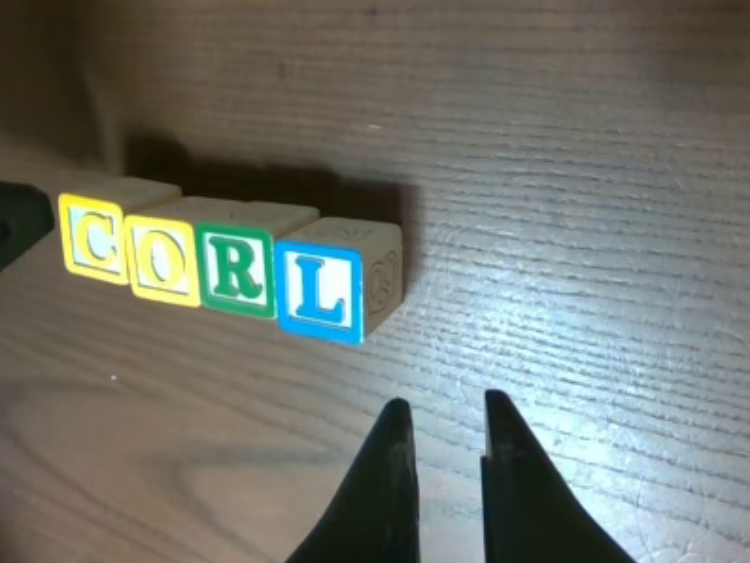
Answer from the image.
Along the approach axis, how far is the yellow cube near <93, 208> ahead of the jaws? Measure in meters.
0.121 meters ahead.
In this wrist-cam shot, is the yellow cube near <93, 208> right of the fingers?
No.
